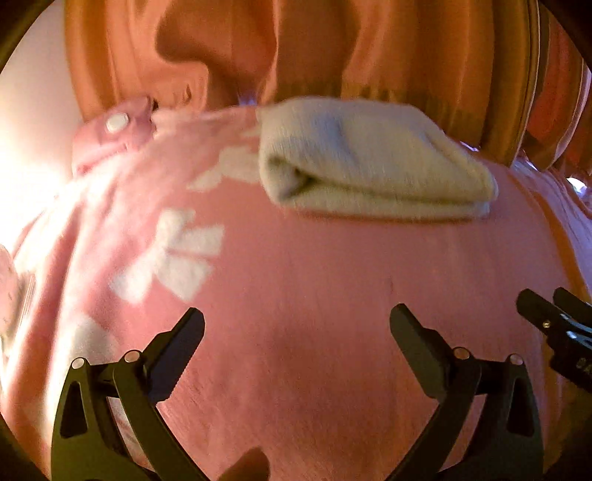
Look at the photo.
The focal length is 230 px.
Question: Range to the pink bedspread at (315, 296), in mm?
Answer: 170 mm.

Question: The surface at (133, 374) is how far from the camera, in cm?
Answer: 5.4 cm.

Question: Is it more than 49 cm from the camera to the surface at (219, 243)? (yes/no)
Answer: No.

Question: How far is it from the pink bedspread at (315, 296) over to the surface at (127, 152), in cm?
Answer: 46.6 cm.

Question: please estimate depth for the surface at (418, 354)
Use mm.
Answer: 76 mm.

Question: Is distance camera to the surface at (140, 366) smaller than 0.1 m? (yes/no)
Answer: Yes.

